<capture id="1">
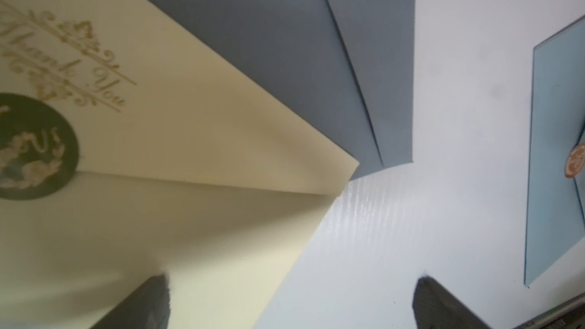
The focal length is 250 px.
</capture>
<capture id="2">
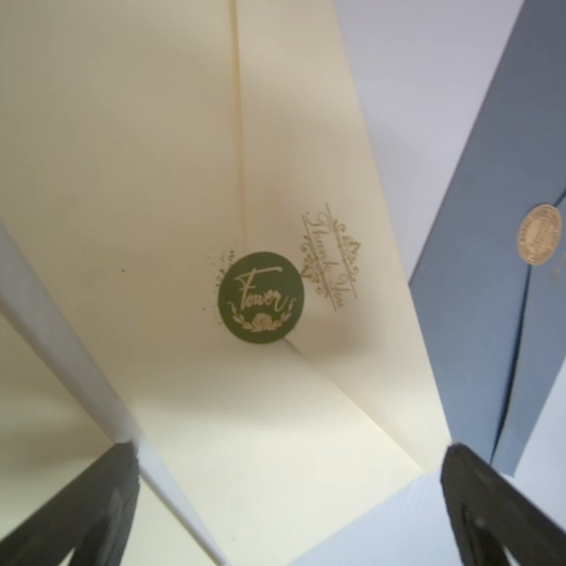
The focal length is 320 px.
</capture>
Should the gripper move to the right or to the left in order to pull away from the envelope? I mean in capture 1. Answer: left
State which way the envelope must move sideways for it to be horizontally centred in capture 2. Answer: right
